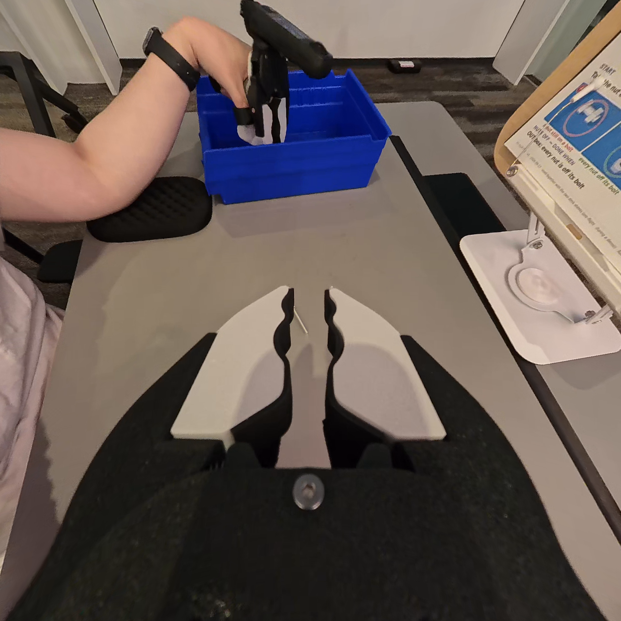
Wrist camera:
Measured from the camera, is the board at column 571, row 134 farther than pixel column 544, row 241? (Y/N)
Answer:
N
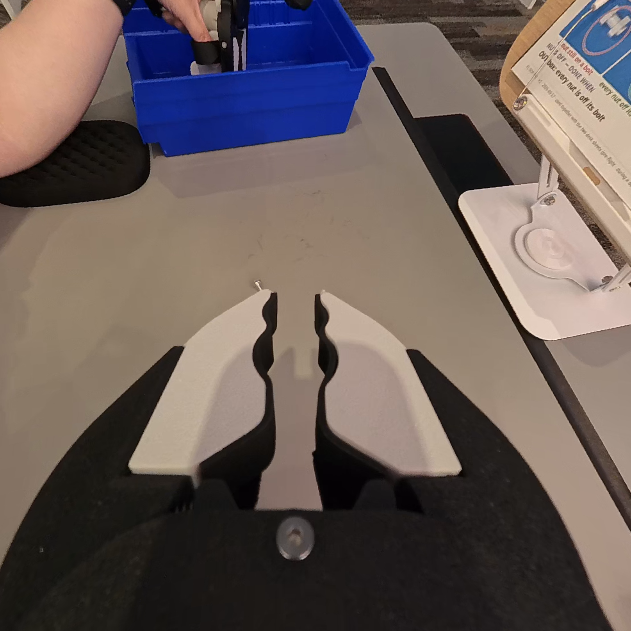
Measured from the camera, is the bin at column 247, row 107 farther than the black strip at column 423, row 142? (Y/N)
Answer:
N
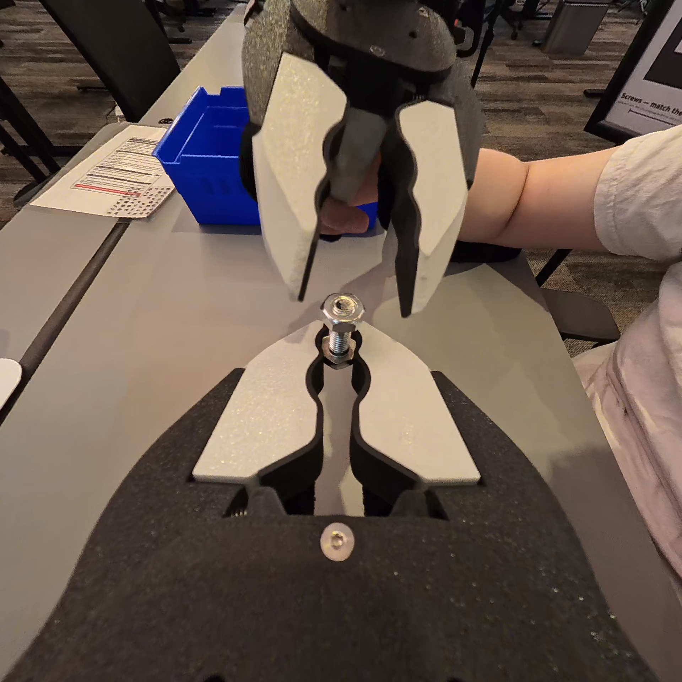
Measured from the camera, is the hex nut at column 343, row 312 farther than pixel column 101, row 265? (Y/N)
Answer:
N
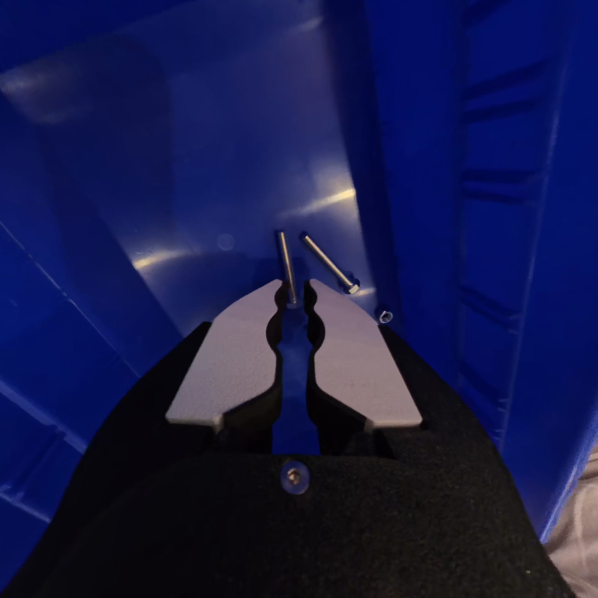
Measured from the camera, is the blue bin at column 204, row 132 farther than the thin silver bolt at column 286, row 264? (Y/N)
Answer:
N
